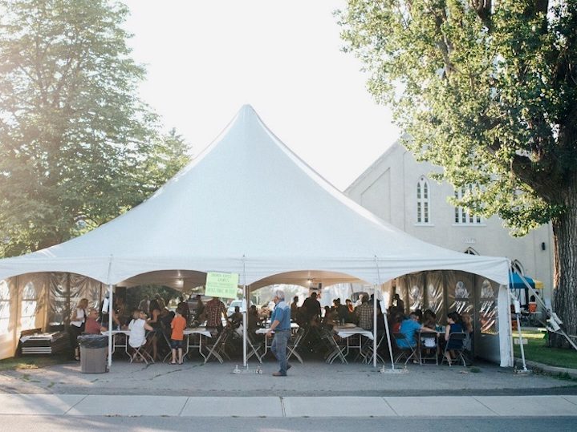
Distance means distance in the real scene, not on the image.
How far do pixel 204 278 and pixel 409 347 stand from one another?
32.3 feet

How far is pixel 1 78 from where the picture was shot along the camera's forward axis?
22497 mm

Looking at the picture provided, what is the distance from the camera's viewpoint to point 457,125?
14973mm

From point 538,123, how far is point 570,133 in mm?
1667

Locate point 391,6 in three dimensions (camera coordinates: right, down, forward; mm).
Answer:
(2915, -5941, 17772)

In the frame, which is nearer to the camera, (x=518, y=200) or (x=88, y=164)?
(x=518, y=200)

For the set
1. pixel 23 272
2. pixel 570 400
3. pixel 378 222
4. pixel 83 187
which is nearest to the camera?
pixel 570 400

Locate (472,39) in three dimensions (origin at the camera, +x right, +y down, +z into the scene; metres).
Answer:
(4.48, -4.31, 15.25)

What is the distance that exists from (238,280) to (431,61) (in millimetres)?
8378

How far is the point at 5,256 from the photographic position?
2253 centimetres

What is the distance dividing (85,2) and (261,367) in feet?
52.3

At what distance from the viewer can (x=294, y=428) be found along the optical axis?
7.51 metres

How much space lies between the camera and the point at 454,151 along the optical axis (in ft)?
52.9

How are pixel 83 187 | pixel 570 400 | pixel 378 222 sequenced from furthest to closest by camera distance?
pixel 83 187
pixel 378 222
pixel 570 400

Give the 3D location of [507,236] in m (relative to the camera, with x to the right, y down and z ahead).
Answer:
(11.39, 1.04, 32.49)

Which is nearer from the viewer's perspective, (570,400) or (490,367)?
(570,400)

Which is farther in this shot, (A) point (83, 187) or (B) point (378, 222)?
(A) point (83, 187)

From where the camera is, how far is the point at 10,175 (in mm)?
21549

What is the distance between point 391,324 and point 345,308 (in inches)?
126

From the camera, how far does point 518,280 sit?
80.3 feet

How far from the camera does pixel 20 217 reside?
20.7 metres

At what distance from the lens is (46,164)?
2158cm

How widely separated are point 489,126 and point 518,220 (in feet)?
10.2
